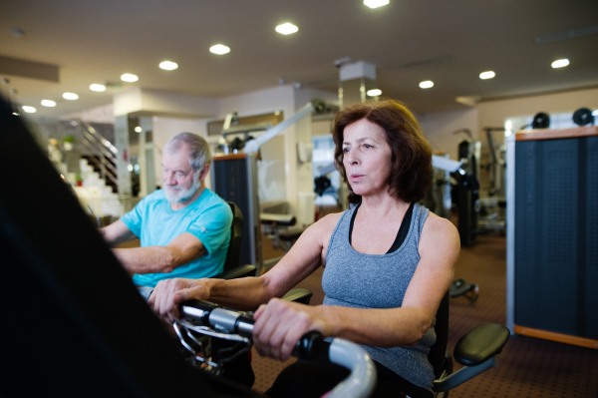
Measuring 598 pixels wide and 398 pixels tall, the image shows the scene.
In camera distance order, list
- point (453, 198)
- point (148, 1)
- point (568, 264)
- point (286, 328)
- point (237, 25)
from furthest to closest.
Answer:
point (453, 198)
point (237, 25)
point (148, 1)
point (568, 264)
point (286, 328)

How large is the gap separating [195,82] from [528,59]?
5.27 metres

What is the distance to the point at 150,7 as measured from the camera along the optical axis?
3.52m

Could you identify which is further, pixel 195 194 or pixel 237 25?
pixel 237 25

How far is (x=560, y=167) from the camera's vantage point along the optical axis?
7.76ft

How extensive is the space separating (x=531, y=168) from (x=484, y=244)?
3.68 metres

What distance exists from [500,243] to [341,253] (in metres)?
5.46

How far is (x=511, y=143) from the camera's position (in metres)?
2.50

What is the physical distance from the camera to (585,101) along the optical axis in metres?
8.69

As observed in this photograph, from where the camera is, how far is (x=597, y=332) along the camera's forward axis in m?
2.35

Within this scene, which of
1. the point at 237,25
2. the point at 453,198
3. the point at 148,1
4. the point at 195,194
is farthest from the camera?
the point at 453,198

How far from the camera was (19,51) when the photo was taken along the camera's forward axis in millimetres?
4777

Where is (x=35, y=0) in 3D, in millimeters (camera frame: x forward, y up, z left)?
(3301, 1678, 2230)

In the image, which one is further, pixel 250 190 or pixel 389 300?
pixel 250 190

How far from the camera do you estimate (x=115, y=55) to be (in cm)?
495

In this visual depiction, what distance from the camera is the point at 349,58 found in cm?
543

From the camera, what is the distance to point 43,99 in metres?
7.42

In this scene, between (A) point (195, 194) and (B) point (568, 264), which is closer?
(A) point (195, 194)

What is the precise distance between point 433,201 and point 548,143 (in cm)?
360

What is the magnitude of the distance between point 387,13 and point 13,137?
4.13 meters

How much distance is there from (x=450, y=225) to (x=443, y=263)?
16cm

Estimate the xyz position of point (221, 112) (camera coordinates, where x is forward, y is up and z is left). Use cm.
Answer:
(835, 186, 165)

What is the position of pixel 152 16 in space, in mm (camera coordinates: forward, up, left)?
(3732, 1745, 1397)
